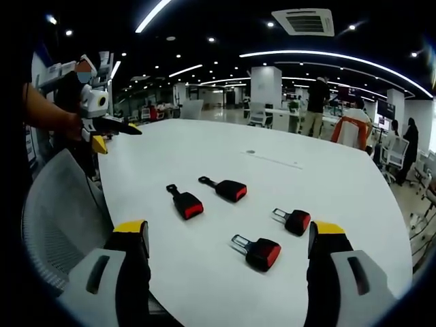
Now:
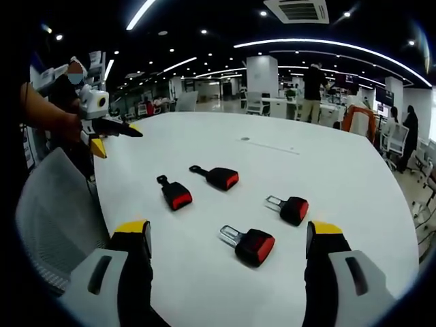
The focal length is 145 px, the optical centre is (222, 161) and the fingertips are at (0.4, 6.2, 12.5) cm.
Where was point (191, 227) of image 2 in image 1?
[203, 235]
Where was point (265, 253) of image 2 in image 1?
[272, 260]
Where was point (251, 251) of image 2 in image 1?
[261, 257]
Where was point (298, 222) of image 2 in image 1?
[301, 232]
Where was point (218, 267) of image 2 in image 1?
[229, 272]
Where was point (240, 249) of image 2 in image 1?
[251, 256]
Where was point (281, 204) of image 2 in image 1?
[285, 216]
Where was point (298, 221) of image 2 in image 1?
[301, 232]
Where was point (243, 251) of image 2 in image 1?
[254, 258]
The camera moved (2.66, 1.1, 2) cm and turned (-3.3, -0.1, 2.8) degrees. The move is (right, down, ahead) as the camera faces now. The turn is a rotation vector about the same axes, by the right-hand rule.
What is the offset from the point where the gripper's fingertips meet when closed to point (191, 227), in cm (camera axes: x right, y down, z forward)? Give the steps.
Same point in image 1: (203, 235)
Lens distortion: too large to triangulate
Depth: about 23.7 cm
Right of the camera: about -5.7 cm
Down from the camera: about 11.9 cm
Offset = (right, down, depth) - fingertips = (-5.7, 11.9, 23.7) - (0.4, 6.2, 12.5) = (-6.1, 5.7, 11.2) cm
Is that point where the fingertips would close? no
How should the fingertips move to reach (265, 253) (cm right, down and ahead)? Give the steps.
Same point in image 1: (272, 260)
Lens distortion: too large to triangulate
Depth: about 16.5 cm
Right of the camera: about 5.9 cm
Down from the camera: about 12.9 cm
Offset = (right, down, depth) - fingertips = (5.9, 12.9, 16.5) - (0.4, 6.2, 12.5) = (5.5, 6.7, 4.0) cm
Is that point where the fingertips would close? no
